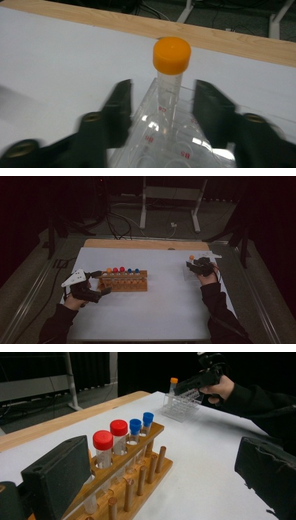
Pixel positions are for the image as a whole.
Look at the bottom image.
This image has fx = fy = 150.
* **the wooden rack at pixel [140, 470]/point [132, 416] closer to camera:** wooden rack at pixel [140, 470]
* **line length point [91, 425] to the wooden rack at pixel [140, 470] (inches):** 10.6
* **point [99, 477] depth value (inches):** 6.7
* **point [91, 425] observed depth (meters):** 0.420
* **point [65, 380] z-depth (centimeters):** 163.4
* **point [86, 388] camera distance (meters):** 2.378
